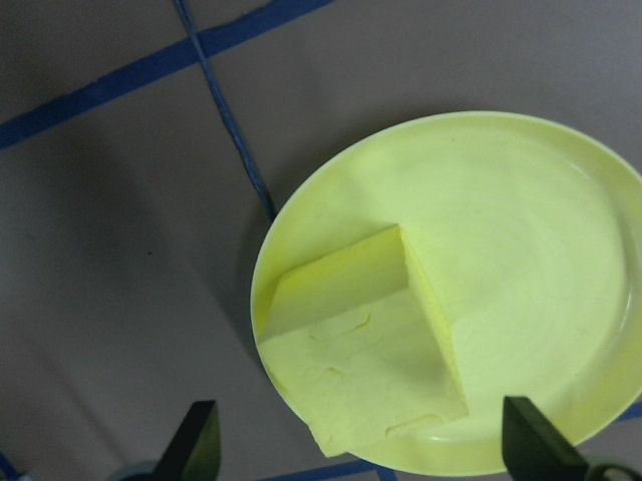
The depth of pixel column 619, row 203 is 0.206 metres.
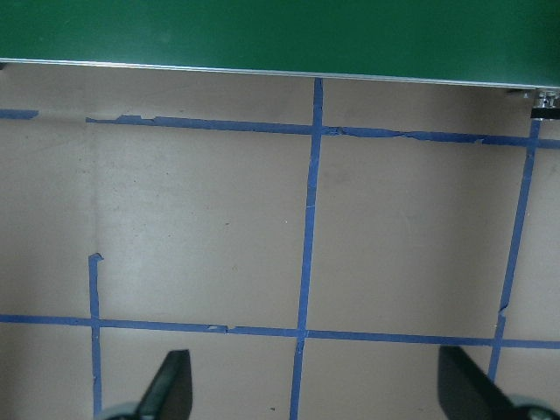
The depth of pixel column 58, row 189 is 0.451 metres.
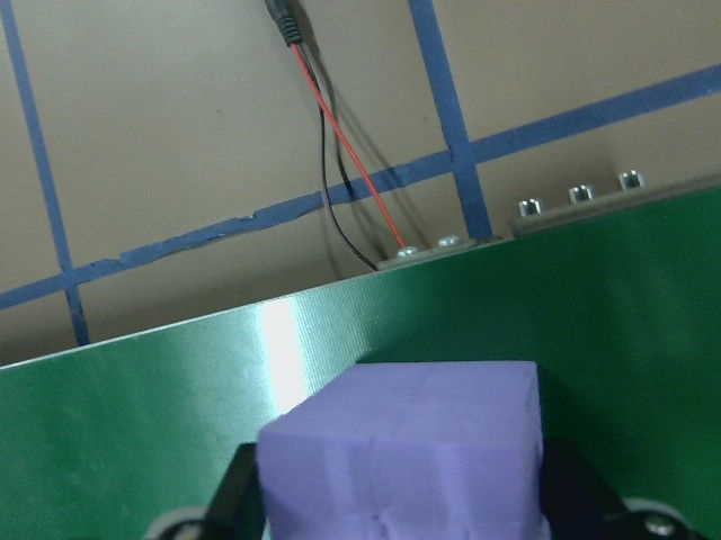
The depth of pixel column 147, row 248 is 0.286 metres.
